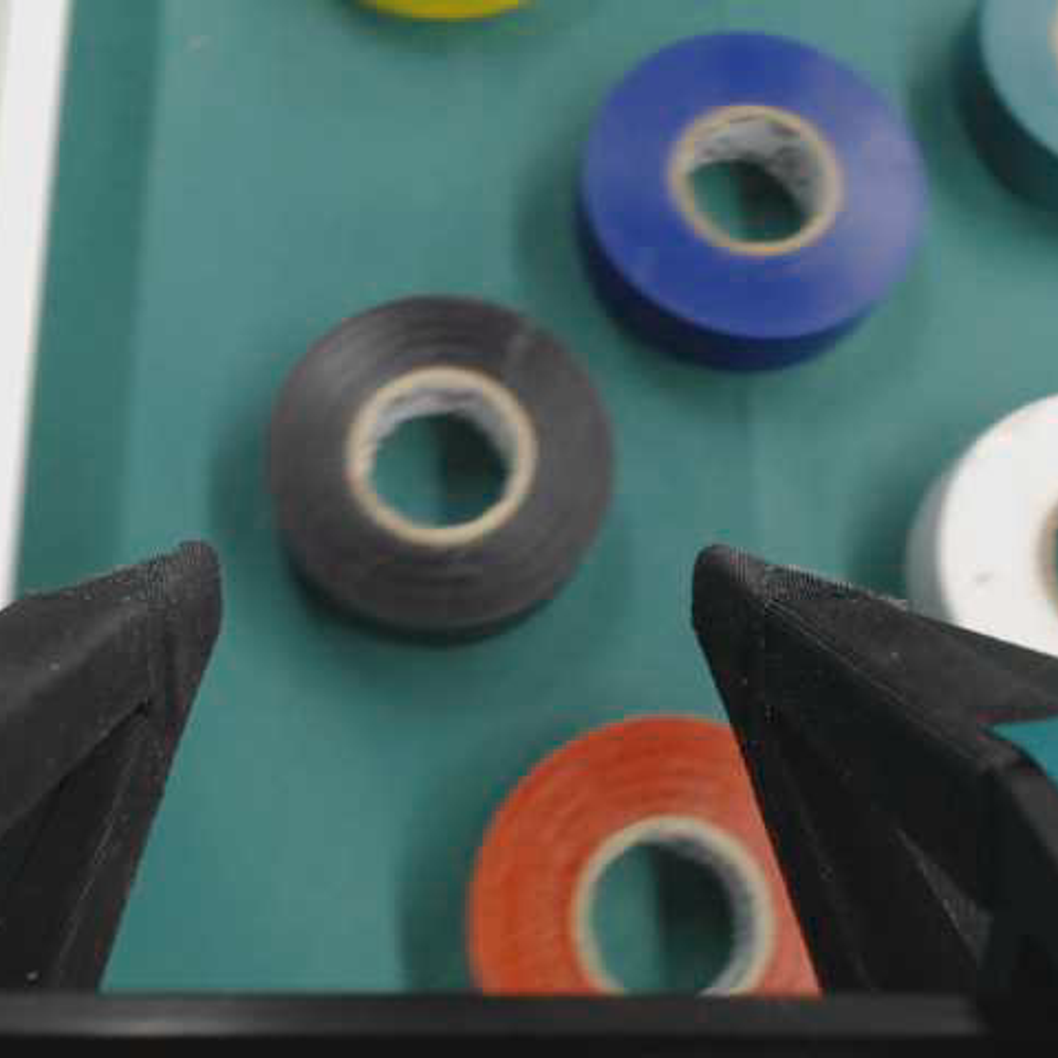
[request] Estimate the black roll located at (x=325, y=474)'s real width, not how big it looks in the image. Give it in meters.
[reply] Probably around 0.069 metres.
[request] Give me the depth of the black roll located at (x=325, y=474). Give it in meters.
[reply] The black roll located at (x=325, y=474) sits about 0.280 metres away.
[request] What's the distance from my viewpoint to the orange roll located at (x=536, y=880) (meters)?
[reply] I'd say 0.259 metres.
